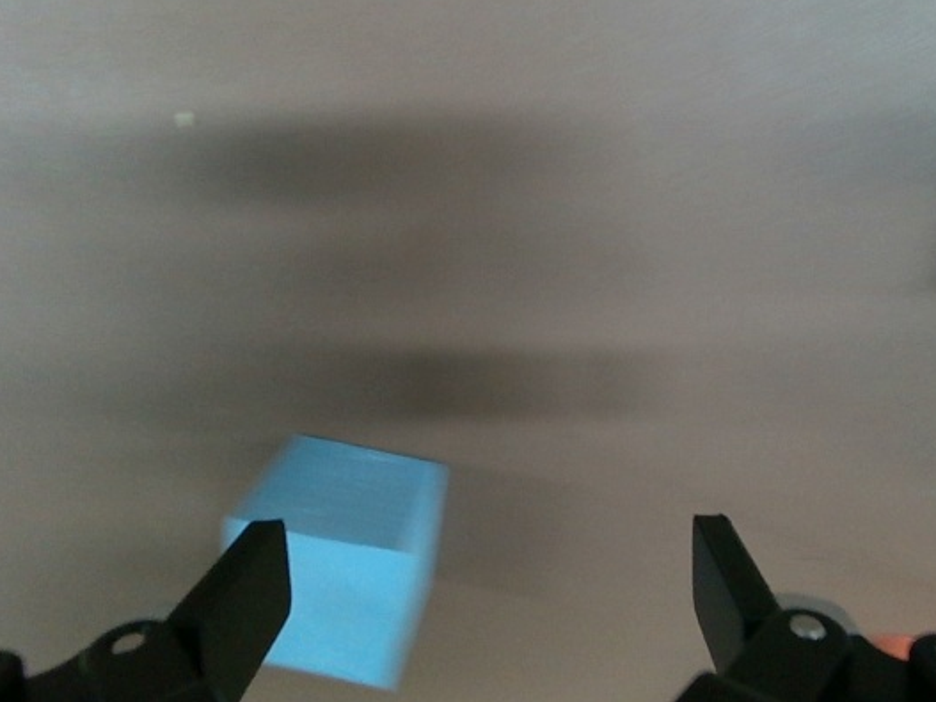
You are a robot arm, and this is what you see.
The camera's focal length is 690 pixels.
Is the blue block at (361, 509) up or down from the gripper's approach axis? down
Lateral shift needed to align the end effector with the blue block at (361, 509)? 5.1 cm left
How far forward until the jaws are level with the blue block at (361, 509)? 7.8 cm
